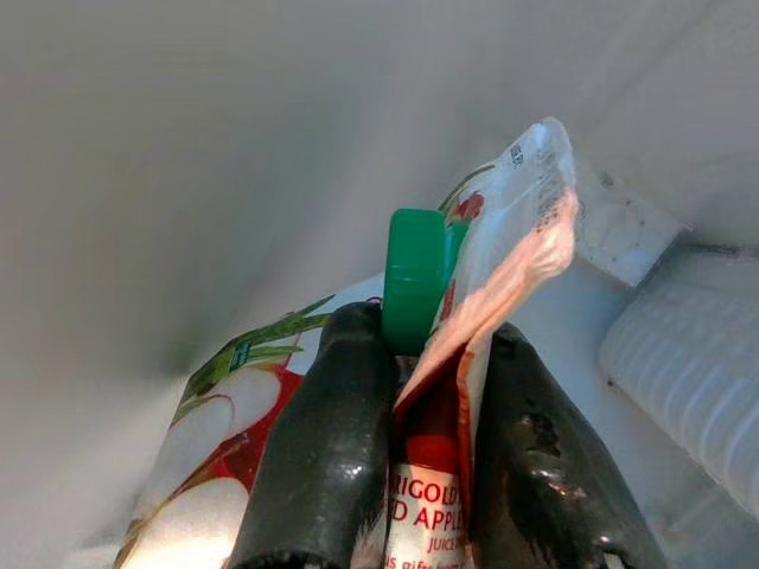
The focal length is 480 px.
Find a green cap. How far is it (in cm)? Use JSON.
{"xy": [414, 277], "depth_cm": 7.8}
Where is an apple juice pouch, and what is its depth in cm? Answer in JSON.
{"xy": [476, 344], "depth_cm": 6.3}
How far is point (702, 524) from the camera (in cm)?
29.3
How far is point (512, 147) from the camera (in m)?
0.089
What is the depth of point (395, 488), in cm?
6.4
